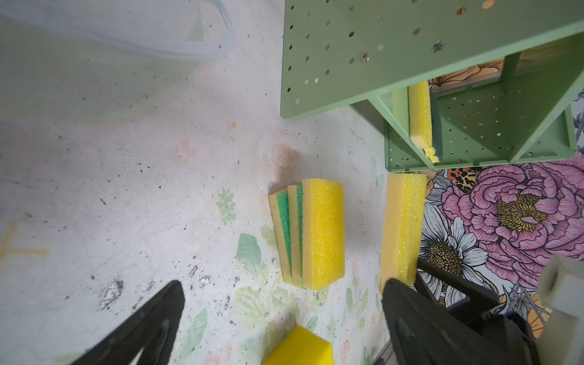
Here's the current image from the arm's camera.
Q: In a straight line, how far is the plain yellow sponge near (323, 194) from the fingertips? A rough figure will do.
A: 16 centimeters
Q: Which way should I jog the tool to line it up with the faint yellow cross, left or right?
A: left
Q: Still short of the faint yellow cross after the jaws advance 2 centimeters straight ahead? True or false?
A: true
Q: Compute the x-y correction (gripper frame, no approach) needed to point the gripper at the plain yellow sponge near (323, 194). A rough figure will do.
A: right by 5 centimeters, then down by 4 centimeters
